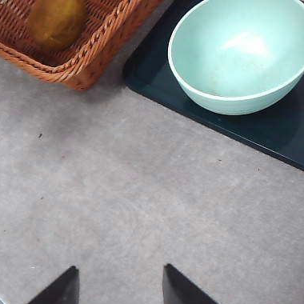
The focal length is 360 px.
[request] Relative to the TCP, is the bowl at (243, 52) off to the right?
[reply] yep
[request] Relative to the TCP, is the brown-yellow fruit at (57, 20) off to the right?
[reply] nope
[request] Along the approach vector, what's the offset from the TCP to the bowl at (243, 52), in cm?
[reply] 28.3 cm
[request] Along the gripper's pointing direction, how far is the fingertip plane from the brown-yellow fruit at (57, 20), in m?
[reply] 0.334 m
